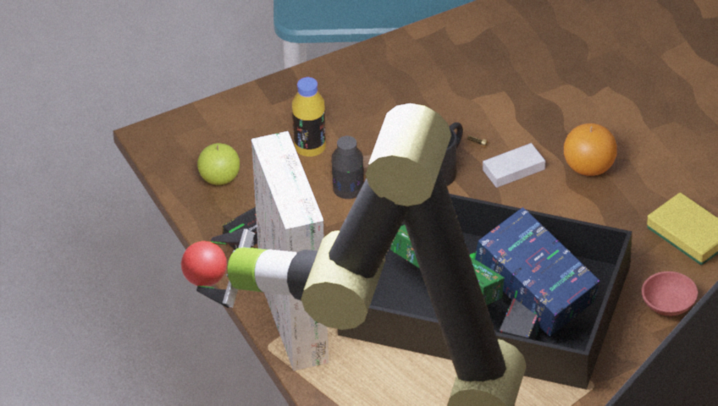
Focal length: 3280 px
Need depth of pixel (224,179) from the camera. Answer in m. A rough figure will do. ~5.1 meters
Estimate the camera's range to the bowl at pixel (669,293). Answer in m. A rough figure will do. ~4.9 meters
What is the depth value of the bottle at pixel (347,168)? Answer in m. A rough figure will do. ~5.0 meters
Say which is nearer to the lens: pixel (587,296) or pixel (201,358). pixel (587,296)
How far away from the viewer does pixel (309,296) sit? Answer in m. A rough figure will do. ~4.4 meters
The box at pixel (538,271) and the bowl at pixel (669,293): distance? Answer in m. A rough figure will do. ~0.2 meters
